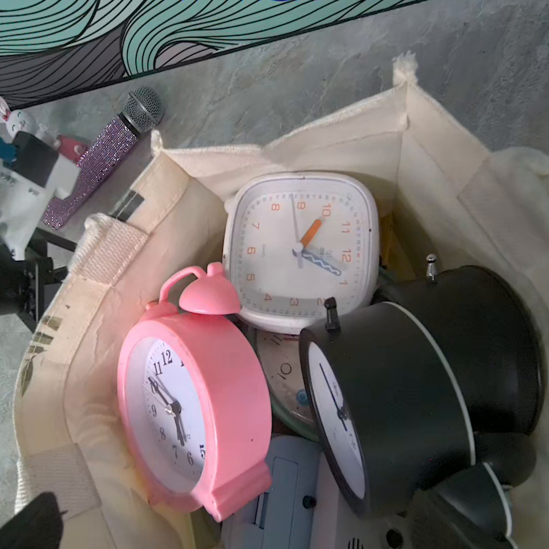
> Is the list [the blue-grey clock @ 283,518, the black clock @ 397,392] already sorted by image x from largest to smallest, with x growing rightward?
no
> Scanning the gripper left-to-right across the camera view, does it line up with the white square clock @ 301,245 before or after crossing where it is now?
after
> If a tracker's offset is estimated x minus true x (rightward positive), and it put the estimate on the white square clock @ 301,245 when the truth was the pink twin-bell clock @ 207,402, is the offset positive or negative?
positive
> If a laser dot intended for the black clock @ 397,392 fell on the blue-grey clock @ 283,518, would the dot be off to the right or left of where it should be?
left
